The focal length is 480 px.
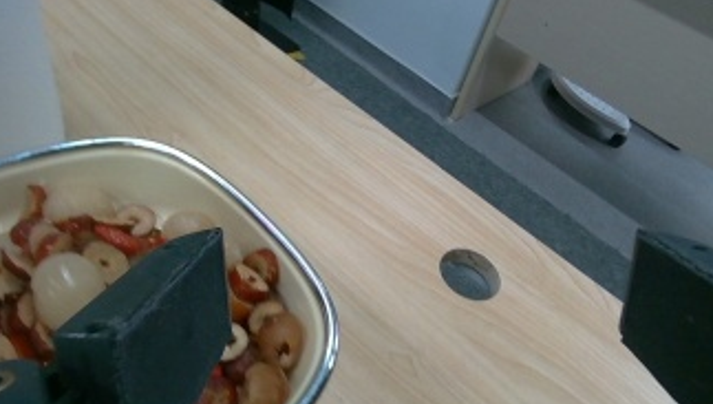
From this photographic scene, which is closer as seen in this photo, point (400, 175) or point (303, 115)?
point (400, 175)

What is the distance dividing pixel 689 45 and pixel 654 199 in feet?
2.12

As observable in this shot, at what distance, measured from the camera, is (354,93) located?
1.64 meters

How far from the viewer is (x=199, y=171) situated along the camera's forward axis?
19.8 cm

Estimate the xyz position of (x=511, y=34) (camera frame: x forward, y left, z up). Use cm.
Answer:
(141.3, -46.0, 49.7)

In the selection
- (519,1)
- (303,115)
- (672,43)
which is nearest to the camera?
(303,115)

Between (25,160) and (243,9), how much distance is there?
1616 mm

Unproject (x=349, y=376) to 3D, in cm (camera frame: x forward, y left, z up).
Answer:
(28.6, 0.4, -10.5)

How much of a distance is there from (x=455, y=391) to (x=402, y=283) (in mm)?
84

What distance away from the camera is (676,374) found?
0.08 meters

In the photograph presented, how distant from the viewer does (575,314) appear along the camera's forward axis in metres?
0.36

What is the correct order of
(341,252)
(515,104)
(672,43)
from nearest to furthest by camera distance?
(341,252) < (672,43) < (515,104)

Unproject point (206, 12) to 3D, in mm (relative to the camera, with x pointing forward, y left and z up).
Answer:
(561, 169, 215)

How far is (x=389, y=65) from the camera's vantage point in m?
1.71

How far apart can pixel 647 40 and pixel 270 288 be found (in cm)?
133.0

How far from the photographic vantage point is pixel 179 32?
1.699ft

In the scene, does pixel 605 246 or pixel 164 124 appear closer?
pixel 164 124

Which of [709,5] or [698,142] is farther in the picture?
[698,142]

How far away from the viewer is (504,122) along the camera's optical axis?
1.73 meters

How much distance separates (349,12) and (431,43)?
355 mm

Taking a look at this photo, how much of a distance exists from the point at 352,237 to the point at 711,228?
1.70 meters

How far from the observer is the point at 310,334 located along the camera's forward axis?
0.16 m

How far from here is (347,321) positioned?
0.31 m
